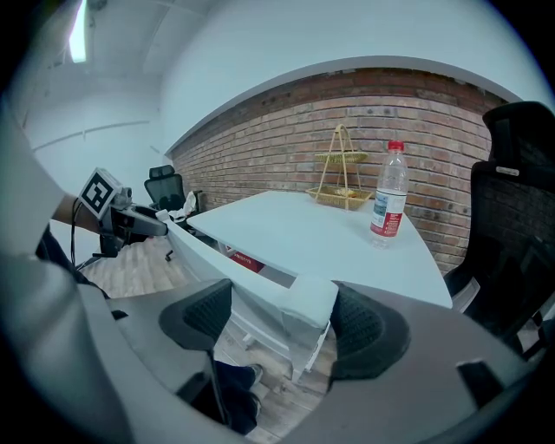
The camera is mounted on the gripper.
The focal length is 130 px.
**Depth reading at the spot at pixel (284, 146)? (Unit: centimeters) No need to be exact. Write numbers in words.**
seventy-seven centimetres

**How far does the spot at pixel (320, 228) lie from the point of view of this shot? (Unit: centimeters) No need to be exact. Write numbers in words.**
thirty-six centimetres

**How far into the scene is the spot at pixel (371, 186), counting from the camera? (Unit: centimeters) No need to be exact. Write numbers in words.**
fifty-eight centimetres

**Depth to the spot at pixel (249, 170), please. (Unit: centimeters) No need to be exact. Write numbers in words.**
ninety-nine centimetres

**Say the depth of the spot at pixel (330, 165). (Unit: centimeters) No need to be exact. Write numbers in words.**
sixty-six centimetres

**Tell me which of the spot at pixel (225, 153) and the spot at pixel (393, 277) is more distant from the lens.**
the spot at pixel (225, 153)

